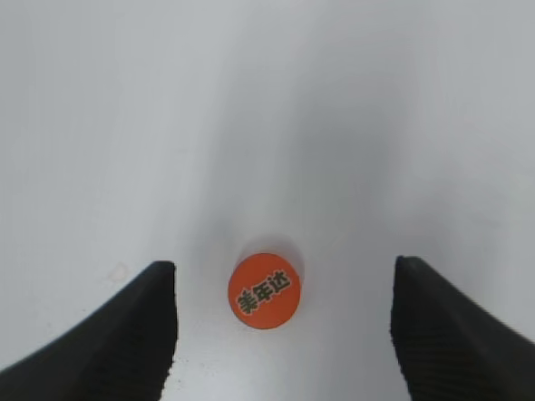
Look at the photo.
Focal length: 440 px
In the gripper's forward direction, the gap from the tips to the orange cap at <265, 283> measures 1.7 inches.
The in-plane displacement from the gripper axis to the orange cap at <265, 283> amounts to 0.3 inches left and 1.1 inches down.
